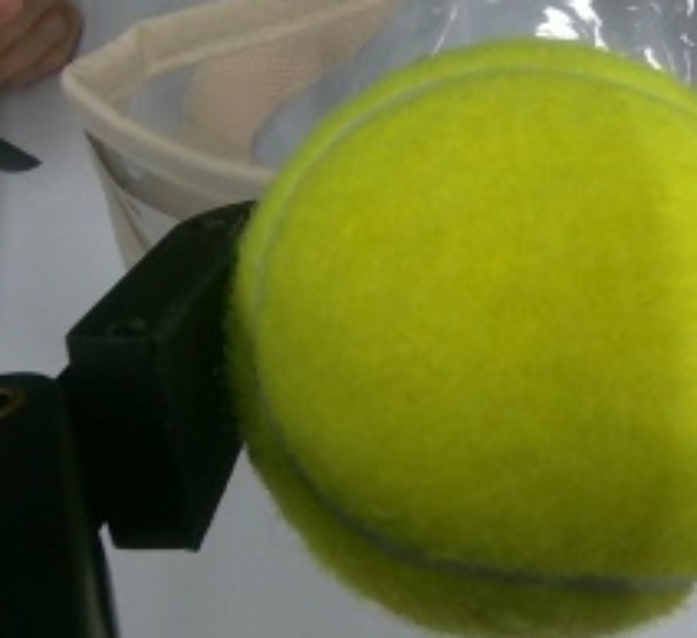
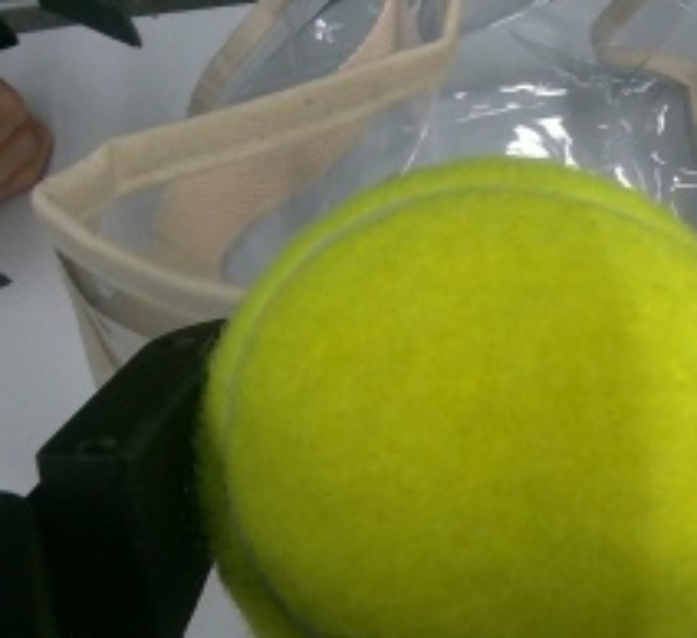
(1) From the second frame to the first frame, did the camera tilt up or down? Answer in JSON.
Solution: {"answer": "down"}
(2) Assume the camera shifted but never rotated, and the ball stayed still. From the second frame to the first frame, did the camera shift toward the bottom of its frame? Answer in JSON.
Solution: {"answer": "yes"}
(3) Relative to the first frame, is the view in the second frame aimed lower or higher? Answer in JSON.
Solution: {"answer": "higher"}
